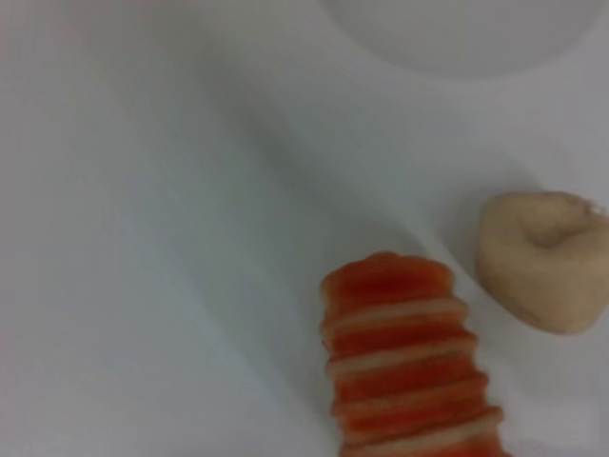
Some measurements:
(1) Estimate depth: the surface at (269, 259). In meters, please.
Solution: About 0.255 m.
(2) From the camera's point of view, is the surface at (108, 353) more than 0.3 m away? True or false?
Solution: False.
(3) Depth estimate for the surface at (455, 424), please. In meters, please.
Solution: About 0.197 m.
(4) Would you say the surface at (164, 37) sits under 0.2 m away from the camera? True or false?
Solution: False.
(5) Let me know the depth of the surface at (257, 387). In meters, please.
Solution: About 0.240 m.
(6) how about the surface at (348, 102), is it farther than 0.6 m from the camera
True or false?
Solution: False.
